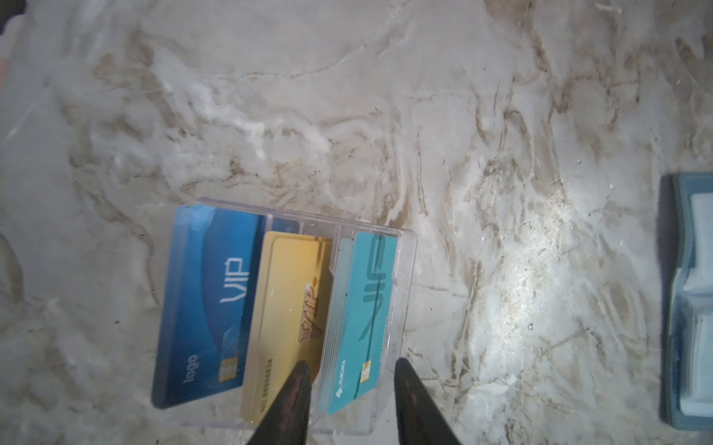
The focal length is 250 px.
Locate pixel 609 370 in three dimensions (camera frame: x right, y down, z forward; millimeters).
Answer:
(175, 86, 170)

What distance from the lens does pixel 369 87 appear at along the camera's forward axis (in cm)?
17.4

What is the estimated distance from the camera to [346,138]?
0.576ft

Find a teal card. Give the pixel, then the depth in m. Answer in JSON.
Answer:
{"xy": [362, 308], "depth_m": 0.137}

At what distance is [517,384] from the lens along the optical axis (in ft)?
0.567

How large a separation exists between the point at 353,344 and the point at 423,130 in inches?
5.38

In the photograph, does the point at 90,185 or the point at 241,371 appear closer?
the point at 241,371

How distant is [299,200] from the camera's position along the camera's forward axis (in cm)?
17.8

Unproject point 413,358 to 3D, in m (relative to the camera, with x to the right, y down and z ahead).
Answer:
(0.043, 0.081, 0.175)

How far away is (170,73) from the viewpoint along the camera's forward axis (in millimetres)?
181

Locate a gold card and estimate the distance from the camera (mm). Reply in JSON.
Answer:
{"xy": [285, 308], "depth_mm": 124}

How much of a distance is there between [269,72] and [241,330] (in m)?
0.160

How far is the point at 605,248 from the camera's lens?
0.554 ft

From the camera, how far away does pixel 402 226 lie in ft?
0.574

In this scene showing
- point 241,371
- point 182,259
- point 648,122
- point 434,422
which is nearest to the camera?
point 434,422

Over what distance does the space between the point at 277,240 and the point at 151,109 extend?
15.4 centimetres

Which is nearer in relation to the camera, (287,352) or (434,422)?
(434,422)

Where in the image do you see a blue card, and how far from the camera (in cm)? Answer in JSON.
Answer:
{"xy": [204, 300], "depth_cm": 11.6}

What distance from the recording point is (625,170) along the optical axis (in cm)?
16.7

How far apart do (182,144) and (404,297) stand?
0.188 meters
